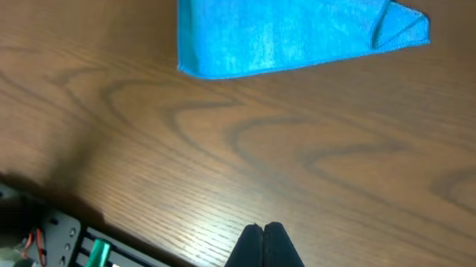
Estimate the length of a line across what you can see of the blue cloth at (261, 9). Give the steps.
Actual size ≈ 29.1 cm
Endpoints: (179, 9), (410, 9)
Apparent size = 410 − 179 = 231 px
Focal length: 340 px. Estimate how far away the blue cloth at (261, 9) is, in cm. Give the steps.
Distance from the camera = focal length × actual size ÷ apparent size = 340 × 29.1 ÷ 231 = 42.8 cm
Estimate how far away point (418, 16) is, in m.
0.368
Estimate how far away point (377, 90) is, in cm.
37.1
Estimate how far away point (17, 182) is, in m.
0.504
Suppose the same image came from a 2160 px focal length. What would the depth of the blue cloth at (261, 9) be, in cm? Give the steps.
Distance from the camera = focal length × actual size ÷ apparent size = 2160 × 29.1 ÷ 231 = 272.1 cm
